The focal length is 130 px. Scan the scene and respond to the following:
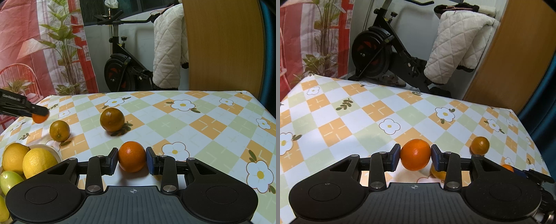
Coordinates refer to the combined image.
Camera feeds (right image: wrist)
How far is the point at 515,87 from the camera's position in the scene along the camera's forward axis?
18.58 inches

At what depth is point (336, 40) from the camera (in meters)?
0.625

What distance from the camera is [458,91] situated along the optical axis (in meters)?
1.140

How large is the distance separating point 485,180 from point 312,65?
904 mm

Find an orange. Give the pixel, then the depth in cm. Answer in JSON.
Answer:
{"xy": [415, 154], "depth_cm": 13.4}

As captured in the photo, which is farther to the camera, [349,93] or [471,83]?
[471,83]

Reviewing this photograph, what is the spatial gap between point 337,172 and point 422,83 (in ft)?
3.295

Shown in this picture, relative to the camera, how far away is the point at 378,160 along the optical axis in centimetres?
9.2

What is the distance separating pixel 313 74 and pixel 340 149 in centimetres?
33.1

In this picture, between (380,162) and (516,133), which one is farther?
(516,133)

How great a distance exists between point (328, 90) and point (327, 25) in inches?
23.30

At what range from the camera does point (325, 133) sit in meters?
0.205

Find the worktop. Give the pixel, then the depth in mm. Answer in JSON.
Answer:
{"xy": [349, 120], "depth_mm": 243}

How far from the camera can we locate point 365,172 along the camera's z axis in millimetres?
176

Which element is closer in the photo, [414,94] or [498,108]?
[414,94]

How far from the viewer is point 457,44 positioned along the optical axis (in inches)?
22.64

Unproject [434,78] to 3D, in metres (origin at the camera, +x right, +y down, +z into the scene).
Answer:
(0.113, -0.224, 0.726)

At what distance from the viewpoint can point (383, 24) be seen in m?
0.821

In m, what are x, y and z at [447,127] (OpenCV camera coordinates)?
(0.078, 0.026, 0.306)
